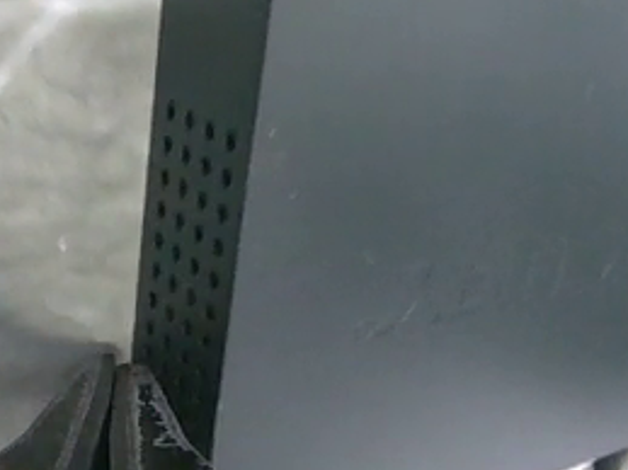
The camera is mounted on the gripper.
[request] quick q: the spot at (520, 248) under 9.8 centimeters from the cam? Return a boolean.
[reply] false
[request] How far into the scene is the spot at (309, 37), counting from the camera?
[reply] Depth: 12.2 centimeters.
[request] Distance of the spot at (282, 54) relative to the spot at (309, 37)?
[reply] ~0.4 centimeters
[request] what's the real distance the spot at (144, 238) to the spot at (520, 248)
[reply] It comes to 6.2 centimeters.
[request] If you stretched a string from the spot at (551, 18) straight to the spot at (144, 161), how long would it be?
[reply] About 6.3 centimeters, straight-line.
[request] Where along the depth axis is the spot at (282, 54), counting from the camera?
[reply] It's roughly 12.0 centimeters from the lens.
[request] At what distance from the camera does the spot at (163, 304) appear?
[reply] 14.3 centimeters from the camera.
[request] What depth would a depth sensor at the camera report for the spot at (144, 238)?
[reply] It's 14.5 centimeters away.
